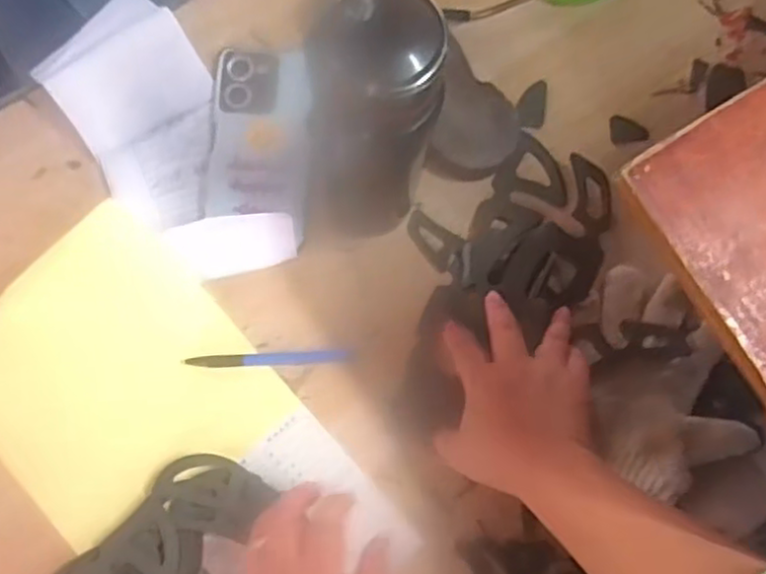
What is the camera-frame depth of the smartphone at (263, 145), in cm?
56.2
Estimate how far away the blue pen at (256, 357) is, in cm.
54.3
